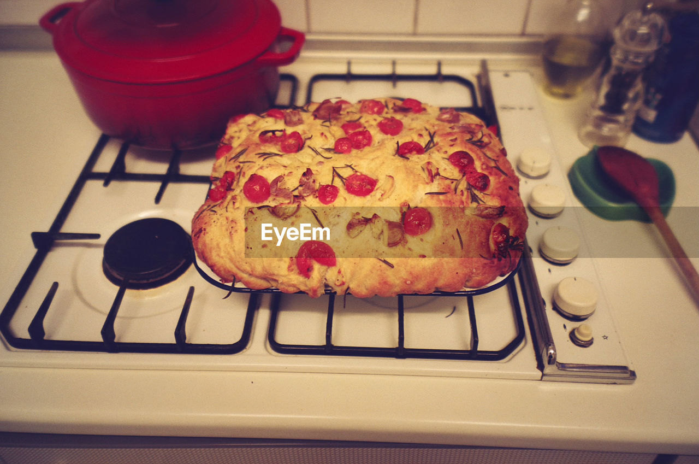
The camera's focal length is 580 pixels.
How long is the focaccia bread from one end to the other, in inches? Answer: Looks like 12 inches.
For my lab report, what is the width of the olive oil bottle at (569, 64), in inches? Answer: I'd say 3 inches.
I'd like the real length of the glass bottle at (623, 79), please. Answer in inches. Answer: Probably 7 inches.
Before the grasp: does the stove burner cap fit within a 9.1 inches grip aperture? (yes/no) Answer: yes
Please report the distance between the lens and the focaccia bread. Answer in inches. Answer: Looks like 22 inches.
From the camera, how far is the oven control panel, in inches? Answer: It's about 23 inches away.
